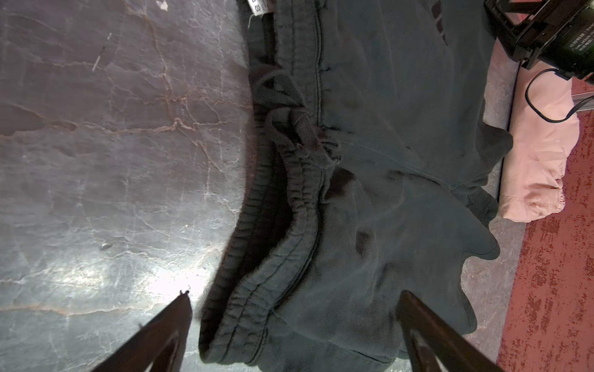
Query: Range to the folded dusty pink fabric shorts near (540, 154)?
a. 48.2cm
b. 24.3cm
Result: a. 48.2cm
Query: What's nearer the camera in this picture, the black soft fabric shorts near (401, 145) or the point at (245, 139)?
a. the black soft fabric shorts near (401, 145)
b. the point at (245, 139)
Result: b. the point at (245, 139)
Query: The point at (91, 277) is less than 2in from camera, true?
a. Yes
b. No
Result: b. No
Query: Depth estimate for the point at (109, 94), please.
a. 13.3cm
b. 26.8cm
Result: a. 13.3cm
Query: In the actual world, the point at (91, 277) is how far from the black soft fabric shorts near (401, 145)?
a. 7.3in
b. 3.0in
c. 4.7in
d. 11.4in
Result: d. 11.4in
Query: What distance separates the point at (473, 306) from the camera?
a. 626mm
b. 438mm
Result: b. 438mm
